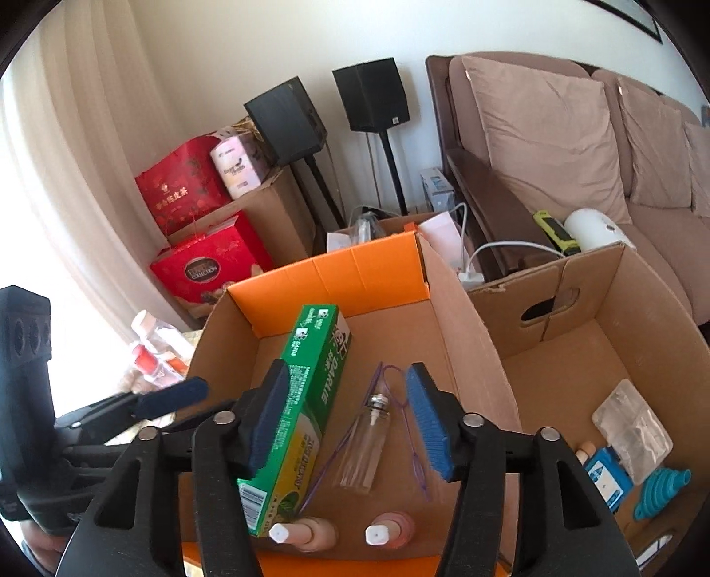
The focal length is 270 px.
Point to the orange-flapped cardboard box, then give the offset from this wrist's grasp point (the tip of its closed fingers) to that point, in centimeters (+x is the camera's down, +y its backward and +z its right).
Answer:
(355, 271), offset (-6.2, -17.2, 0.8)

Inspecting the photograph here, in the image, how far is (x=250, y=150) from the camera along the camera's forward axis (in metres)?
0.641

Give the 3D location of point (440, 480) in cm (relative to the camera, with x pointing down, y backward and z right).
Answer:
(15.3, -17.9, 7.7)

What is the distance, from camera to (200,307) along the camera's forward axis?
0.756 m

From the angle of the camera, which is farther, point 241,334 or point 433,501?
point 241,334

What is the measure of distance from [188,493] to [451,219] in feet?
2.509

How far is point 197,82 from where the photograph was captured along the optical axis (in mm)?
664

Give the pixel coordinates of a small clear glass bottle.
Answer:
(364, 444)

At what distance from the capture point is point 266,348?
351 mm

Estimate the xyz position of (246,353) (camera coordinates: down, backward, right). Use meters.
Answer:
(0.074, -0.327, -0.128)

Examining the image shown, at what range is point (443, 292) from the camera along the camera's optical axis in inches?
9.95

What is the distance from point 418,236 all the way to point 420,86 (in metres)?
0.833

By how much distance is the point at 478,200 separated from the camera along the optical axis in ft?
1.626

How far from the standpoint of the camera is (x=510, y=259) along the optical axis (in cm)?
36.2

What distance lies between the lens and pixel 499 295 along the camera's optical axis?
0.236 meters

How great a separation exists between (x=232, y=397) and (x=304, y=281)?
0.517 ft

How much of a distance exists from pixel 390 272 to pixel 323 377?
0.135 meters

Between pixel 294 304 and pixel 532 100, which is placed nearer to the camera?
pixel 294 304

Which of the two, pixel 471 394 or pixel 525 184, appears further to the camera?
pixel 525 184
